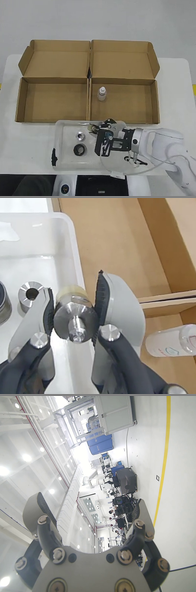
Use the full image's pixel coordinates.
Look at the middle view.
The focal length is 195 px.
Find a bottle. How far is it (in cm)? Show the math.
Position in the image: (185, 340)
Edges: (187, 324), (189, 355)
Size in the image = √((189 − 187)² + (355 − 324)²) = 31 px
Real size ≈ 4.0 cm
Depth = focal length × real size ÷ size in the image = 195 × 4.0 ÷ 31 = 25.2 cm
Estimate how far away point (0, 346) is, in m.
0.28
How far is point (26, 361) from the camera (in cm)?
7.9
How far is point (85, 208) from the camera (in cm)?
40.4
